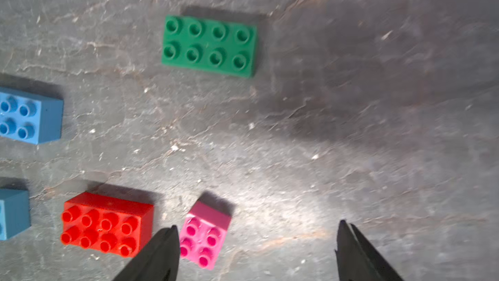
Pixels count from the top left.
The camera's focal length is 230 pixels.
Question: If you widened the canvas to add room next to the tilted pink brick at column 205, row 238 on the side away from the long blue brick at column 12, row 114, which edge would you extend, right or left?
Answer: Right.

Question: Once the picture is given a quarter turn to the left, is the long blue brick at column 12, row 114 positioned lower or higher than the red brick at column 107, row 224?
Answer: Lower.

Question: Claim one: the green brick at column 209, row 45 sits left of the red brick at column 107, row 224. Claim two: the green brick at column 209, row 45 sits right of the red brick at column 107, row 224. Which claim is false, the second claim or the first claim?
Answer: The first claim.

